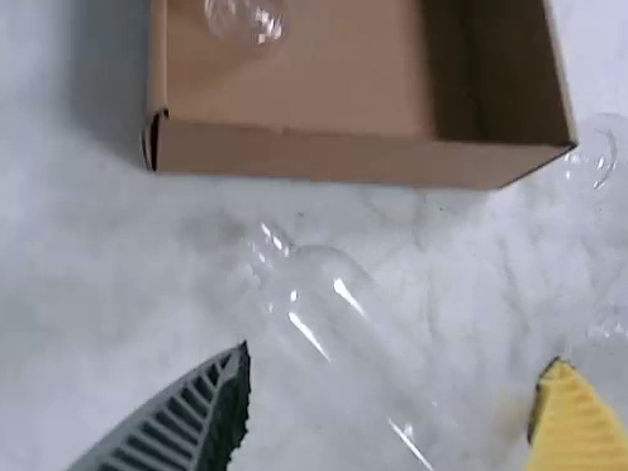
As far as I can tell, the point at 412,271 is 23.9 centimetres from the camera.
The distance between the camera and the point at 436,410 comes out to 22.8 centimetres.
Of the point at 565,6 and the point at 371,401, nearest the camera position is the point at 371,401.
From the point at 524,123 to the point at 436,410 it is 12.1 centimetres.
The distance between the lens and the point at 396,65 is 26.3 centimetres.
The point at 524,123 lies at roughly 23.6 centimetres from the camera.
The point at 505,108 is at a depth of 24.8 centimetres.
